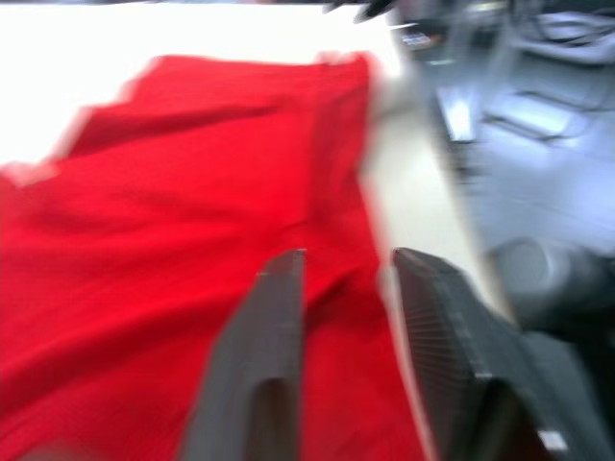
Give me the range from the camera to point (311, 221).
231 millimeters

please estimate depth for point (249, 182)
260 millimeters

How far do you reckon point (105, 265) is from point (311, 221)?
118 millimeters

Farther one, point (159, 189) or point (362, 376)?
point (159, 189)

